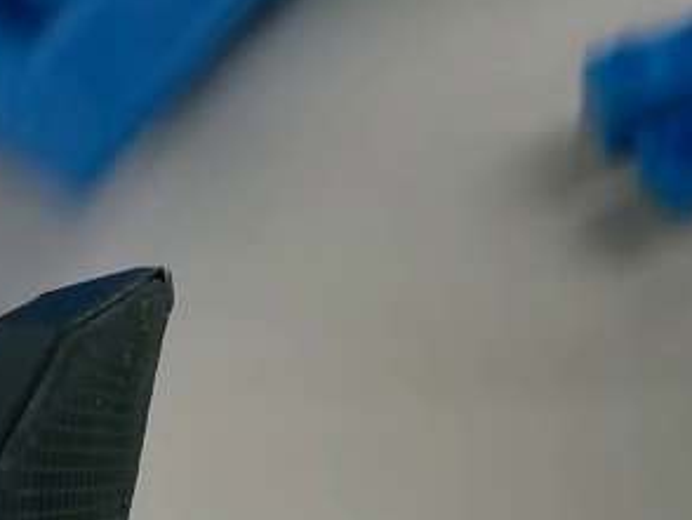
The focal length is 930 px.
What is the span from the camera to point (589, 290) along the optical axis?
0.598ft

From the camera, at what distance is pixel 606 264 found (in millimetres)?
185

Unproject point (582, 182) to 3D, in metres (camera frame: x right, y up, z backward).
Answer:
(0.051, 0.017, -0.199)

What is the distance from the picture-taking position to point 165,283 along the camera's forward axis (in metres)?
0.104

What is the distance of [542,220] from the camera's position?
0.196 meters

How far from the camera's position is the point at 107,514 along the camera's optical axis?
8.5 centimetres

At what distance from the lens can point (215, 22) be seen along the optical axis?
0.746 ft

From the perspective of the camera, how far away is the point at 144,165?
9.22 inches

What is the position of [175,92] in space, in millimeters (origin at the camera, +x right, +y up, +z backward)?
(-44, 44, -246)

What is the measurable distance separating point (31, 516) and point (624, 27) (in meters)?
0.192

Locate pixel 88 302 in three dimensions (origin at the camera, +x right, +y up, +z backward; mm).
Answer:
(-23, -4, -85)

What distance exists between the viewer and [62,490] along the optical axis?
0.074 metres

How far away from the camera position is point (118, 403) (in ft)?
0.289
